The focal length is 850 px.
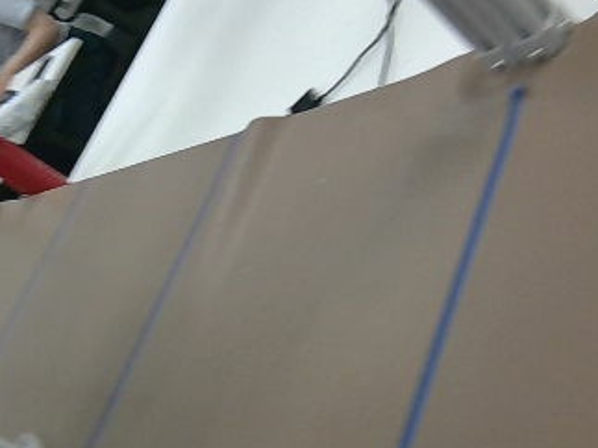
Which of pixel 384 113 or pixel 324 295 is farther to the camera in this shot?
pixel 384 113

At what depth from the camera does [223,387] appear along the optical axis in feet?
2.666

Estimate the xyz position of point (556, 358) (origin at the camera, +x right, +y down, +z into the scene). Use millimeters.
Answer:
(152, 80, 525)

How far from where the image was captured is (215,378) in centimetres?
83.3

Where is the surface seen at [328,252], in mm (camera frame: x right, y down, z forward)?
(26, 26, 784)

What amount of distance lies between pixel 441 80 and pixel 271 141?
0.894ft

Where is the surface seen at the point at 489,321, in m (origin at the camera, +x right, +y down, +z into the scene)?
(0.126, 0.065, 0.583)

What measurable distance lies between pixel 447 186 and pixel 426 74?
149 mm

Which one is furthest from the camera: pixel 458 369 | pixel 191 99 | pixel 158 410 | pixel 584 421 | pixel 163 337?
pixel 191 99

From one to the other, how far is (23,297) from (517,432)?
1054mm

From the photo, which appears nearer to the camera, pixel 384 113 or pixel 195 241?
pixel 384 113

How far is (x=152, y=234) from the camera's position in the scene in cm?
114.8

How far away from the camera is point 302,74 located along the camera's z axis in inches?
49.54

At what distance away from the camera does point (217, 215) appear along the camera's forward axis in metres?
1.010

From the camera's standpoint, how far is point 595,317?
517 millimetres

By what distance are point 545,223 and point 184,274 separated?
20.44 inches

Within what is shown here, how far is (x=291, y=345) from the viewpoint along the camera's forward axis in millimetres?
757

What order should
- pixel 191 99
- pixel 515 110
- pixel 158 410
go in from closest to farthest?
1. pixel 515 110
2. pixel 158 410
3. pixel 191 99

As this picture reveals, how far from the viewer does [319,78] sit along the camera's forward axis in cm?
120.4

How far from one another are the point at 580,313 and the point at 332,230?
1.003 ft

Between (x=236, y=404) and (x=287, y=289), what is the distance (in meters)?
0.117

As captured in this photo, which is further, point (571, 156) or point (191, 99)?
point (191, 99)

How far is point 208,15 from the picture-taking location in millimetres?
1770
